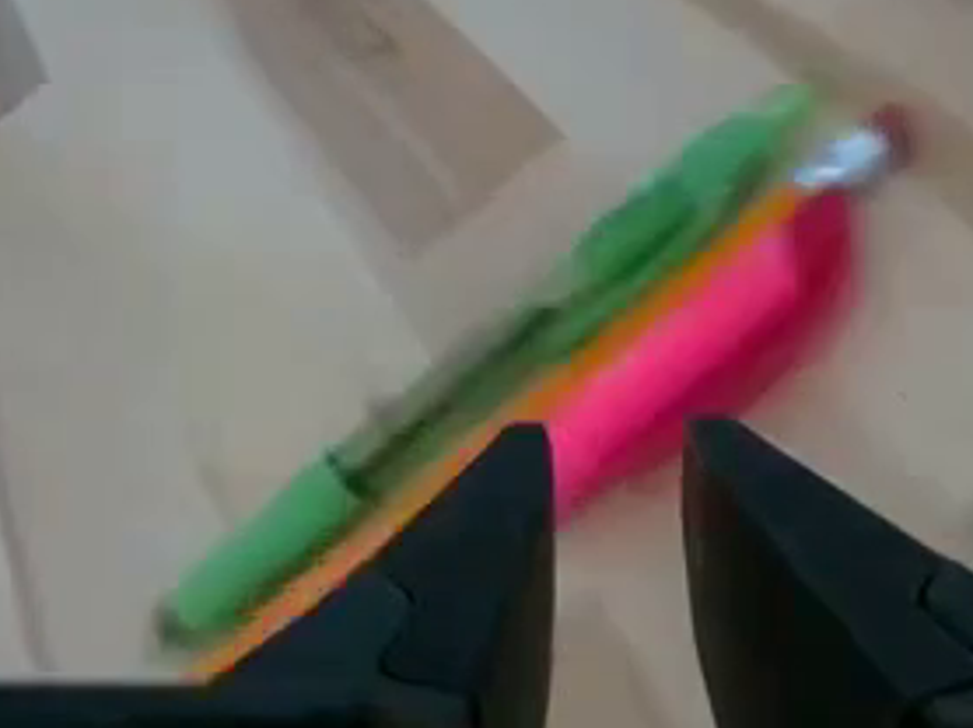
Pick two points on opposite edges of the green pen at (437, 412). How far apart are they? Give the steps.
Physical span ≈ 13.7 cm
Endpoints: (170, 639), (811, 96)
Apparent span = sqrt((811 - 170)^2 + (639 - 96)^2) = 840 px
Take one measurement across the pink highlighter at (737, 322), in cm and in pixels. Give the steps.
Physical span ≈ 1.7 cm
Endpoints: (702, 287), (786, 371)
Apparent span = sqrt((786 - 702)^2 + (371 - 287)^2) = 119 px
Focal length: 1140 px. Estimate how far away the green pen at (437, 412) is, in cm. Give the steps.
Depth = focal length * physical span / apparent span = 1140 * 13.7 / 840 = 18.6 cm
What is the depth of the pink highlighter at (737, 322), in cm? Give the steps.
Depth = focal length * physical span / apparent span = 1140 * 1.7 / 119 = 16.3 cm
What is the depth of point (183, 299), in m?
0.236
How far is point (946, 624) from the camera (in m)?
0.066
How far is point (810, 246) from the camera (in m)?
0.161
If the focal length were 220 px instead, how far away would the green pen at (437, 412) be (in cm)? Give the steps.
Depth = focal length * physical span / apparent span = 220 * 13.7 / 840 = 3.6 cm
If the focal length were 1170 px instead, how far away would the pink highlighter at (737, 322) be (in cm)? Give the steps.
Depth = focal length * physical span / apparent span = 1170 * 1.7 / 119 = 16.7 cm
